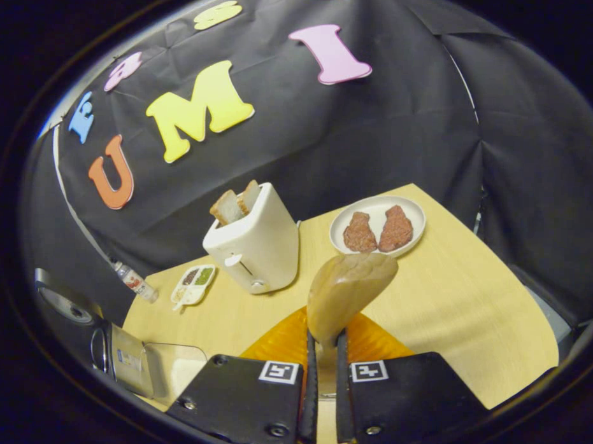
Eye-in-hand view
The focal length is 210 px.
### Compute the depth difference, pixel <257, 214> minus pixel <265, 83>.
Something like -134 mm.

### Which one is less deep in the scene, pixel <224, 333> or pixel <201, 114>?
That's pixel <224, 333>.

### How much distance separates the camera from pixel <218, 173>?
Roughly 599 mm.

